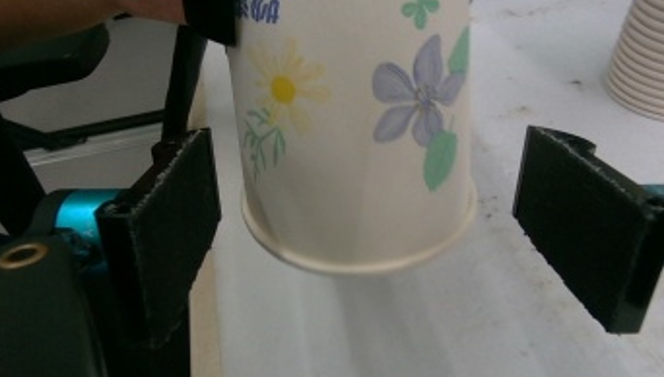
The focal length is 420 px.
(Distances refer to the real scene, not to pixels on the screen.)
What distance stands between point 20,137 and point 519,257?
165.5 centimetres

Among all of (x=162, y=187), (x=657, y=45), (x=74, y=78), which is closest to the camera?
(x=162, y=187)

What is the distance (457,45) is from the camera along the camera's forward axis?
9.0 cm

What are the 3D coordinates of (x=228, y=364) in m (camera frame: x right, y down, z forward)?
(-0.044, 0.075, 0.181)

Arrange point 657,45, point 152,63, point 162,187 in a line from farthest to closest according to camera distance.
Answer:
point 152,63, point 657,45, point 162,187

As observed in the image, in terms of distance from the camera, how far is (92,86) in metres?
1.729

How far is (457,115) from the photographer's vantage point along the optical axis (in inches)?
3.77

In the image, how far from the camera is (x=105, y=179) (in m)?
1.283

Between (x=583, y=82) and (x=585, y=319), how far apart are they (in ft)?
0.604

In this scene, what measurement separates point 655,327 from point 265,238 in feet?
0.536

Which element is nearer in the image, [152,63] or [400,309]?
[400,309]

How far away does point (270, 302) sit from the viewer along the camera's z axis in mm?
199

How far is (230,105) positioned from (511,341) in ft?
0.807

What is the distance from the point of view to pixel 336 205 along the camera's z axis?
0.321ft

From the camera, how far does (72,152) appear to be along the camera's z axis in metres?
1.399

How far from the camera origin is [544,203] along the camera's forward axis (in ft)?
0.321

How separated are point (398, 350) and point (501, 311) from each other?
0.156 feet

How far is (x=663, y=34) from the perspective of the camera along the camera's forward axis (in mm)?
229

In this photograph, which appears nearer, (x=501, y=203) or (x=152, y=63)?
(x=501, y=203)

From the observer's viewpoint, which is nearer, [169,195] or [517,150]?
[169,195]

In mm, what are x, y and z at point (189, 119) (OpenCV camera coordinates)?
(-107, -52, 315)

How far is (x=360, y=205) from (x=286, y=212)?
0.75 inches

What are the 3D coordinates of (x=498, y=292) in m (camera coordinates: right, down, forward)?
(0.074, 0.046, 0.188)
